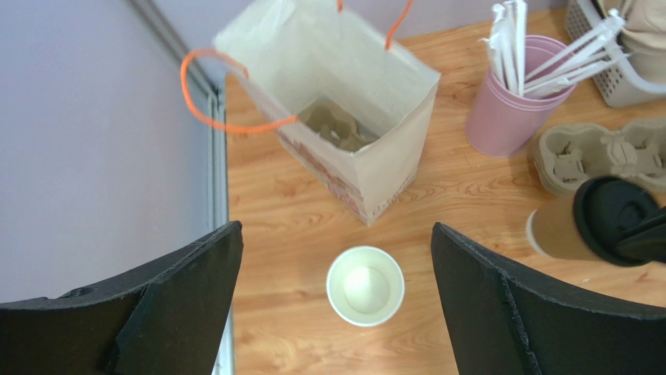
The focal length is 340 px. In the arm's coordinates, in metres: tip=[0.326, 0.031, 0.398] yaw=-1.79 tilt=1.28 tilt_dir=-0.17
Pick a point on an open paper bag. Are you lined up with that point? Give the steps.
Open paper bag: pixel (344, 117)
Spot straight below the gripper: (374, 301)
Offset right in the image ~ -0.041 m
Offset up in the image ~ 0.294 m
Image right, in the arm's axes = (cos(yaw), sin(yaw)) = (cos(-1.79), sin(-1.79)) = (-0.217, -0.976)
Image up, in the arm's axes = (-sin(yaw), cos(yaw)) = (0.976, -0.217)
Move = offset right * image right + offset up * image up = -0.041 * (-0.217, -0.976) + 0.294 * (0.976, -0.217) = (0.296, -0.024) m
Goal = tip + move = (0.326, 0.031) + (0.296, -0.024) = (0.622, 0.007) m
Distance to move = sqrt(0.296**2 + (-0.024)**2) = 0.297 m
Lined up (within 0.02 m)? 0.297 >= 0.02, so no
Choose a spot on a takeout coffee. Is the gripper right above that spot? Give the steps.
Takeout coffee: pixel (594, 226)
Spot straight below the gripper: (374, 301)
Offset right in the image ~ 0.212 m
Offset up in the image ~ 0.052 m
Image right, in the arm's axes = (cos(yaw), sin(yaw)) = (cos(-1.79), sin(-1.79)) = (-0.217, -0.976)
Image up, in the arm's axes = (-sin(yaw), cos(yaw)) = (0.976, -0.217)
Move = offset right * image right + offset up * image up = 0.212 * (-0.217, -0.976) + 0.052 * (0.976, -0.217) = (0.005, -0.218) m
Goal = tip + move = (0.326, 0.031) + (0.005, -0.218) = (0.331, -0.187) m
Distance to move = sqrt(0.005**2 + (-0.218)**2) = 0.218 m
Lined up (within 0.02 m)? 0.218 >= 0.02, so no
